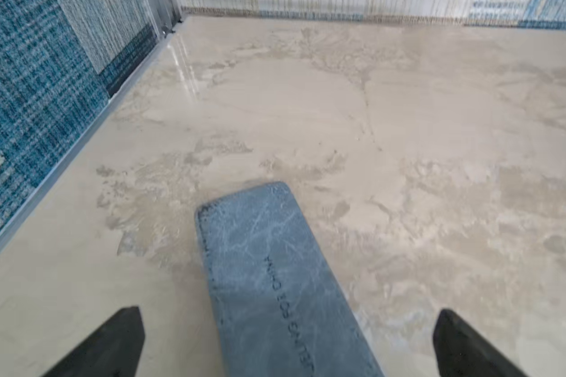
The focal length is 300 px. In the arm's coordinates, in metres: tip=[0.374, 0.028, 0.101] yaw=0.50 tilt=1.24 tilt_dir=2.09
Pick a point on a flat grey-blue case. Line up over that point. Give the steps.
Flat grey-blue case: at (281, 290)
Spot straight below the gripper: (290, 372)
Gap right in the picture ≈ -0.003 m
Gap up in the picture ≈ 0.034 m
Picture right, in the arm's axes = (cos(yaw), sin(yaw)) = (cos(0.50), sin(0.50)) = (0.878, 0.479)
Picture up, in the arm's axes = (-sin(yaw), cos(yaw)) = (-0.479, 0.878)
Move = gap right × picture right + gap up × picture up = -0.003 × (0.878, 0.479) + 0.034 × (-0.479, 0.878) = (-0.019, 0.028) m
Target = tip + move = (0.374, 0.028) + (-0.019, 0.028) = (0.355, 0.056) m
Length of the move = √((-0.019)² + 0.028²) = 0.034 m
Lined up already (within 0.02 m)? 0.034 ≥ 0.02, so no
